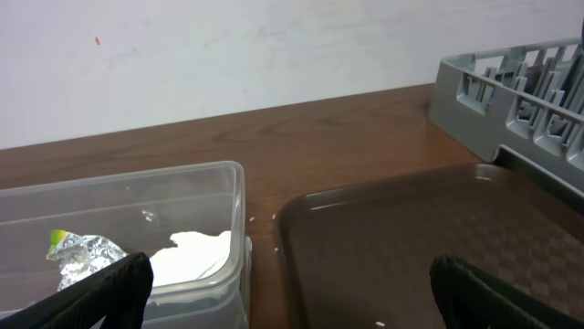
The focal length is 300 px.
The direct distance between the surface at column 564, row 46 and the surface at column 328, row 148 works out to 45.7 cm.
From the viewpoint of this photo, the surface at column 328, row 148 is 46.9 cm away.
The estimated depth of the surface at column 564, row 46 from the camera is 51.2 cm.
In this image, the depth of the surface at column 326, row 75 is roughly 60.8 cm.
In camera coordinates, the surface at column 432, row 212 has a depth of 33.2 cm.
